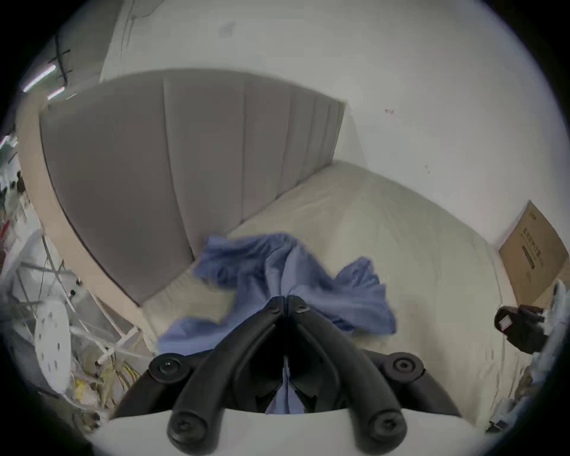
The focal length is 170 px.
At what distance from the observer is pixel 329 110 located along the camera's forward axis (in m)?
0.591

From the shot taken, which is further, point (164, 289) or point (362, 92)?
point (362, 92)

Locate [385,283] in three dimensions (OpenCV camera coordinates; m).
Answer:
(0.236, 0.130, 0.340)

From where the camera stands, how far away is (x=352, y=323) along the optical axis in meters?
0.241

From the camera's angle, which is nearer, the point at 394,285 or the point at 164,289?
the point at 164,289

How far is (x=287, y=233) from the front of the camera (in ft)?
1.426

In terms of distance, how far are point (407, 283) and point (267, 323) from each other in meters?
0.426

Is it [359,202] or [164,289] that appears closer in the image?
[164,289]

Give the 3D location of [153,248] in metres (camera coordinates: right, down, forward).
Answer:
(-0.223, 0.032, 0.228)

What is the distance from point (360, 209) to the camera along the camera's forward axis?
22.34 inches

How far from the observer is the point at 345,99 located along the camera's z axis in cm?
76.7

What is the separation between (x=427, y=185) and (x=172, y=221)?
3.965 ft

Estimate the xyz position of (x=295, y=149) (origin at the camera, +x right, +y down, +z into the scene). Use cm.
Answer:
(3.3, -25.3, 49.9)

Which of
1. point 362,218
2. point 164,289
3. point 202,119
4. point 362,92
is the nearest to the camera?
point 202,119

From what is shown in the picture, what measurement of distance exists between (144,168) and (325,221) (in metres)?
0.452

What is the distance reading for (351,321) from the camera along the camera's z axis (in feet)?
0.794

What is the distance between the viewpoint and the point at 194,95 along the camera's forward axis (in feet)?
0.560

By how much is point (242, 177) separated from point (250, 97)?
0.175 metres

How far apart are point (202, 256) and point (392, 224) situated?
600 mm

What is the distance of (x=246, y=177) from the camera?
369mm

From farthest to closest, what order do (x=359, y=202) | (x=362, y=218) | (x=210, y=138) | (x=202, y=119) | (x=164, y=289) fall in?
(x=359, y=202) > (x=362, y=218) > (x=164, y=289) > (x=210, y=138) > (x=202, y=119)

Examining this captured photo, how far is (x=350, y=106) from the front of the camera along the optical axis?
779 mm

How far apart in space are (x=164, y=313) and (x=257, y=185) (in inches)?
14.26
